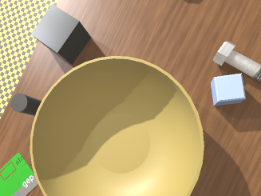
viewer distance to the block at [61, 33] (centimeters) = 30.8
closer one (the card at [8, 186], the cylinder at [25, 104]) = cylinder
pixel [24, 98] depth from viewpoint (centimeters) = 28.5
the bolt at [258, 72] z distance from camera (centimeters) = 29.2
